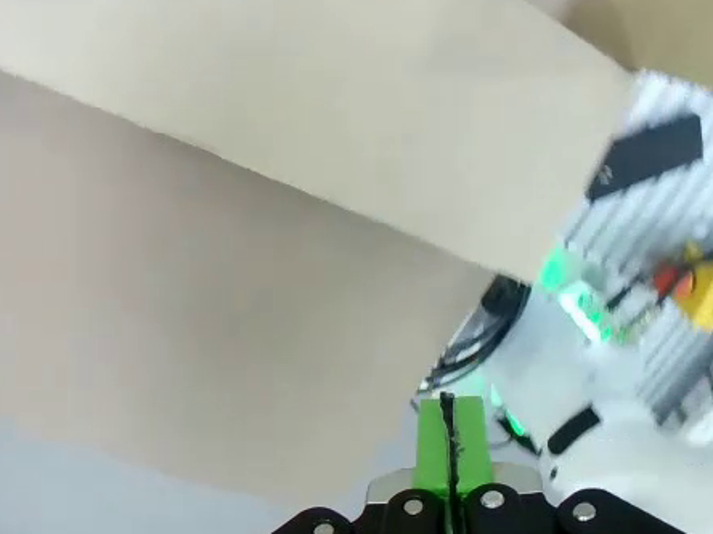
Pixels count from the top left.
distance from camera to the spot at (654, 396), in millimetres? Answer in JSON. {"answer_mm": 761}
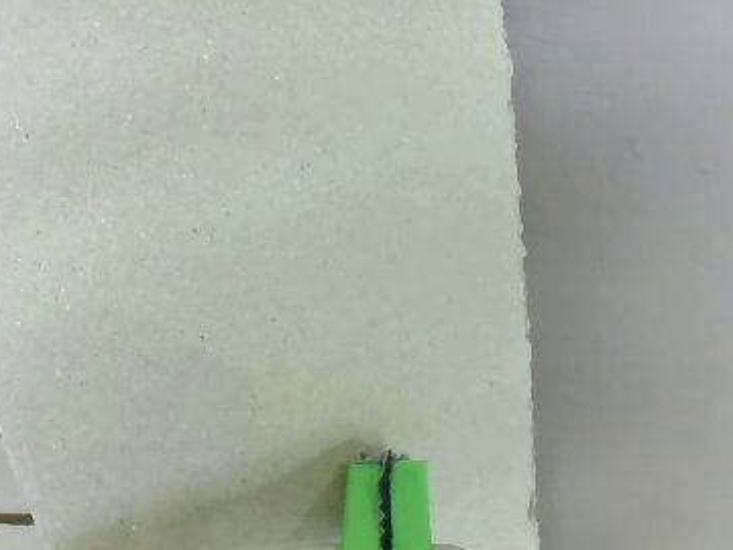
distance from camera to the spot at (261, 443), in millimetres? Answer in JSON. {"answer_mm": 152}
